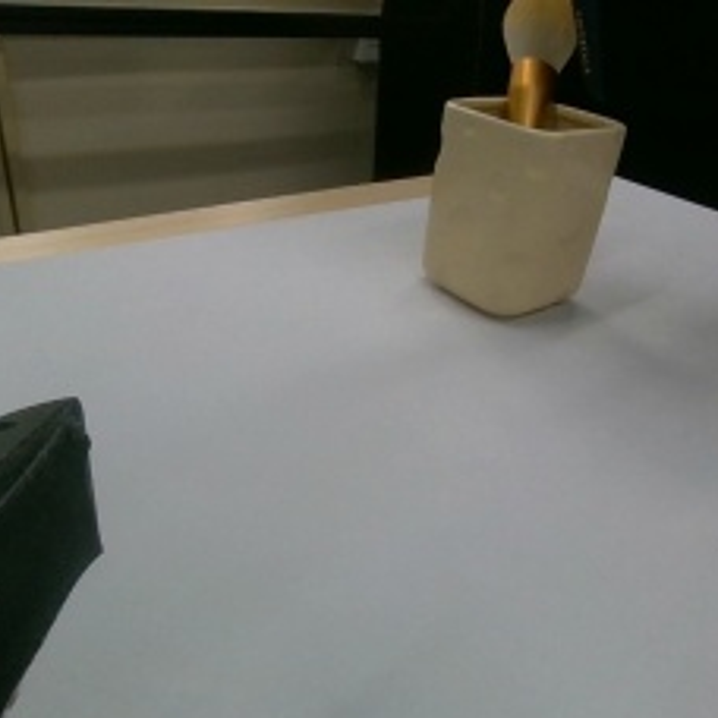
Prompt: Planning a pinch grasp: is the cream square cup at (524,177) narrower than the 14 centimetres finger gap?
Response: yes

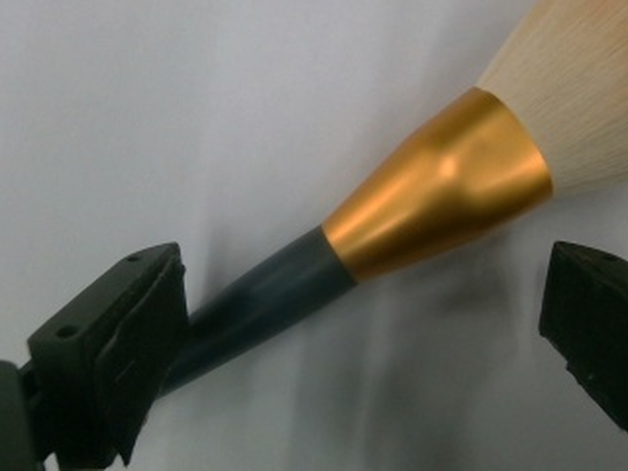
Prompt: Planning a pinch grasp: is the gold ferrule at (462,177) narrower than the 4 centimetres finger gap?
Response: yes

